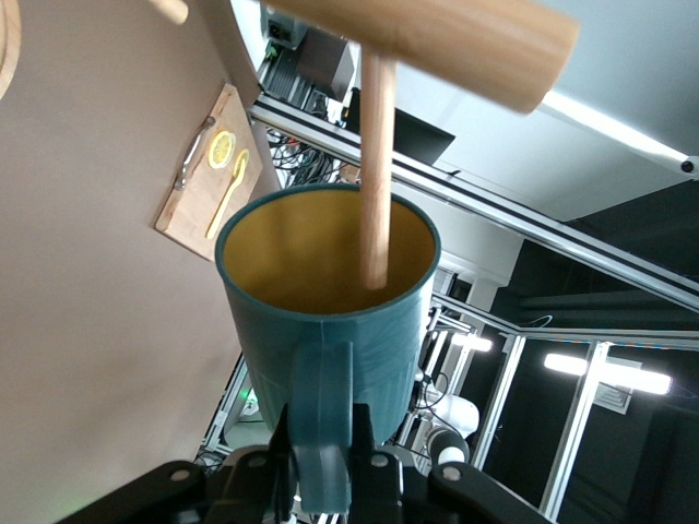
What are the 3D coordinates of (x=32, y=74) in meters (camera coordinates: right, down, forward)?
(-0.233, -0.139, 0.305)

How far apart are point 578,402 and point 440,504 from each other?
4.420 ft

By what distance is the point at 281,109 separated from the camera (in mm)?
746

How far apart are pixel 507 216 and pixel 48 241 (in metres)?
0.694

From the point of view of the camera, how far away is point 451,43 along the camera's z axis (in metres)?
0.100

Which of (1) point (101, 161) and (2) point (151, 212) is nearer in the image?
(1) point (101, 161)

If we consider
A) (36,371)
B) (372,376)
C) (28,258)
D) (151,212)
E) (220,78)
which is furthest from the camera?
(220,78)

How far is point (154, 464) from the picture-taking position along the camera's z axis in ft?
3.765

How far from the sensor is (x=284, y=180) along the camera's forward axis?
1.261 meters

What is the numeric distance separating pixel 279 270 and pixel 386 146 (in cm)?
8.1

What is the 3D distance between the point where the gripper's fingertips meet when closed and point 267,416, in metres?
0.025

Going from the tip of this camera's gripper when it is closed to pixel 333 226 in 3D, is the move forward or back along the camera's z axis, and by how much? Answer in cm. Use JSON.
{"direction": "forward", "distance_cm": 2.1}

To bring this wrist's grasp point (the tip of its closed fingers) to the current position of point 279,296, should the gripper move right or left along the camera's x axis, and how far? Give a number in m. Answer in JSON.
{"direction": "left", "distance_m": 0.023}

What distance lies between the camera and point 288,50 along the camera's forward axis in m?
0.789

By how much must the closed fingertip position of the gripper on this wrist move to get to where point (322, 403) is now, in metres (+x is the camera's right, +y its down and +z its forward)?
(0.002, -0.025, -0.048)

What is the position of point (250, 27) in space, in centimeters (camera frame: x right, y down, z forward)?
(-15.2, -35.4, 62.3)

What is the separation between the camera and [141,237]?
0.560 metres

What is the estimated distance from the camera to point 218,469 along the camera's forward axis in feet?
0.394

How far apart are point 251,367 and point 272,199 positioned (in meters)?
0.066

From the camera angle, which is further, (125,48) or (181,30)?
(181,30)

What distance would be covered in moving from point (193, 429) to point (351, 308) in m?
1.533

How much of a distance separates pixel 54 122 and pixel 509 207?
69.1 cm

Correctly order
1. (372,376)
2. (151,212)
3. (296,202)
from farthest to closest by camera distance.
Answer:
(151,212)
(296,202)
(372,376)

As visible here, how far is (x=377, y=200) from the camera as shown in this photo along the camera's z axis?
14.2 cm

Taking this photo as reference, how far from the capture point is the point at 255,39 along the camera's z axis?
655mm

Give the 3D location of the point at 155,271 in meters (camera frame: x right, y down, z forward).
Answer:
(-0.302, 0.007, 0.645)

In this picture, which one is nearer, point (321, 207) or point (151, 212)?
point (321, 207)
